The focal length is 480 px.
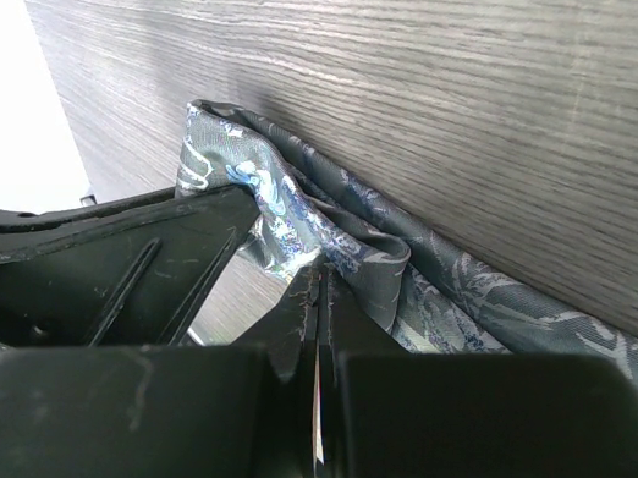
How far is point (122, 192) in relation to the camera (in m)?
0.40

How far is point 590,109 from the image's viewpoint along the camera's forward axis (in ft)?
0.26

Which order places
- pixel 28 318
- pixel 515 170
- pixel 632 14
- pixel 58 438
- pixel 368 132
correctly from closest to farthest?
1. pixel 58 438
2. pixel 632 14
3. pixel 515 170
4. pixel 368 132
5. pixel 28 318

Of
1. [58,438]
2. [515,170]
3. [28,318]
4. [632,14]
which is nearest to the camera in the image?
[58,438]

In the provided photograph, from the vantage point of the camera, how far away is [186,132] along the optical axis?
160mm

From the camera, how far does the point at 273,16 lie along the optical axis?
14.1 cm

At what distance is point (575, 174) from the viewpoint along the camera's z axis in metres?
0.09

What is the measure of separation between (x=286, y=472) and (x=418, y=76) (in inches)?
3.34

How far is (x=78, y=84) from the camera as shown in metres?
0.37

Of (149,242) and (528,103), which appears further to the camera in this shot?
(149,242)

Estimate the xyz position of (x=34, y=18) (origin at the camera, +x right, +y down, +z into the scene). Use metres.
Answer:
(-0.242, -0.187, 0.402)

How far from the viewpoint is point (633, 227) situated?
83 millimetres

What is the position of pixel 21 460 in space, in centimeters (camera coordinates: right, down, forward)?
(-1.9, 1.4, 3.1)

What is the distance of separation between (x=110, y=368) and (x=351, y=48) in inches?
4.18

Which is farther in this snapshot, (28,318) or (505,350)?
(28,318)

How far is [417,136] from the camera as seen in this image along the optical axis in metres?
0.12

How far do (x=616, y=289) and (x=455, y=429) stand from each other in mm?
76

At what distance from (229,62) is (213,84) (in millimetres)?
20

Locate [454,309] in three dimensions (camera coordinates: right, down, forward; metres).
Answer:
(0.033, 0.017, 0.118)

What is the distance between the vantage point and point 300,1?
0.13 m

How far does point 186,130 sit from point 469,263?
10.2cm

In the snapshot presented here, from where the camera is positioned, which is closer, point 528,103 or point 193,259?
point 528,103
